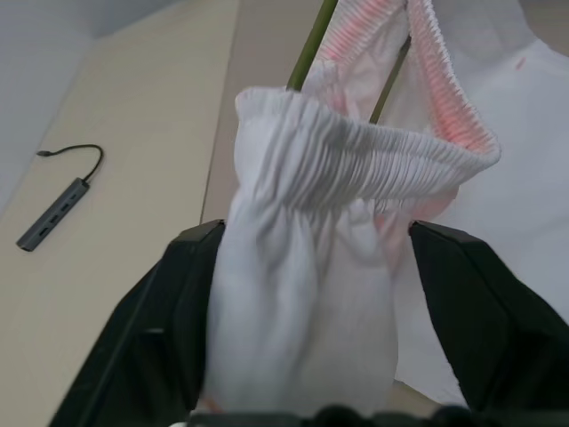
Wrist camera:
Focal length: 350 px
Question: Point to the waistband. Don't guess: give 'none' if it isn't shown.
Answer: 338,161

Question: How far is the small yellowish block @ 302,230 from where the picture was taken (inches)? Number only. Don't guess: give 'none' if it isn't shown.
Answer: none

